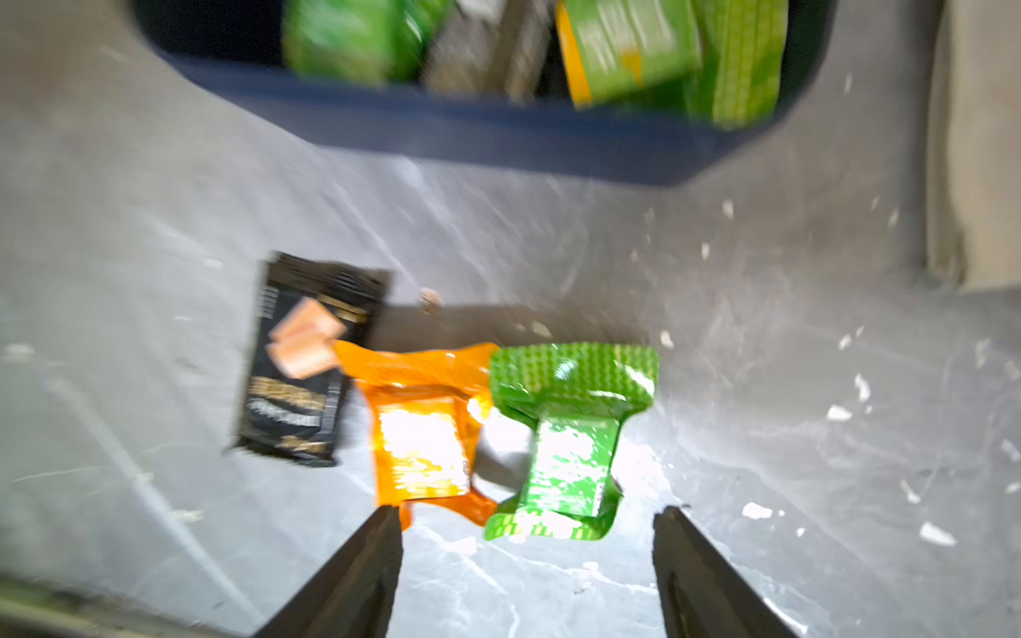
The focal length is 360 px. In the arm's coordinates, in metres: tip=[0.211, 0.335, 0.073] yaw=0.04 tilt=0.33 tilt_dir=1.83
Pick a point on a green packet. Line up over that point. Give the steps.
Green packet: at (572, 391)
Where the gripper would land: (532, 434)
Gap right in the picture ~ 0.017 m
Gap up in the picture ~ 0.015 m
Picture right, in the arm's axes = (cos(yaw), sin(yaw)) = (cos(0.04), sin(0.04)) = (0.999, 0.040)
Picture up, in the arm's axes = (-sin(yaw), cos(yaw)) = (-0.040, 0.999)
Move = gap right * picture right + gap up * picture up = 0.017 * (0.999, 0.040) + 0.015 * (-0.040, 0.999) = (0.016, 0.016) m
Goal = tip + move = (0.211, 0.335) + (0.016, 0.016) = (0.227, 0.351) m
Distance to move = sqrt(0.016**2 + 0.016**2) = 0.023 m
Lined up to begin with (within 0.02 m)? 0.023 >= 0.02, so no
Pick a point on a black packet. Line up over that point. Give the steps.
Black packet: at (289, 424)
Where the gripper would land: (532, 434)
Gap right in the picture ~ -0.105 m
Gap up in the picture ~ 0.000 m
Picture right, in the arm's axes = (cos(yaw), sin(yaw)) = (cos(0.04), sin(0.04)) = (0.999, 0.040)
Picture up, in the arm's axes = (-sin(yaw), cos(yaw)) = (-0.040, 0.999)
Move = gap right * picture right + gap up * picture up = -0.105 * (0.999, 0.040) + 0.000 * (-0.040, 0.999) = (-0.105, -0.004) m
Goal = tip + move = (0.211, 0.335) + (-0.105, -0.004) = (0.106, 0.331) m
Distance to move = sqrt((-0.105)**2 + (-0.004)**2) = 0.105 m
Lined up to begin with (within 0.02 m)? 0.105 >= 0.02, so no
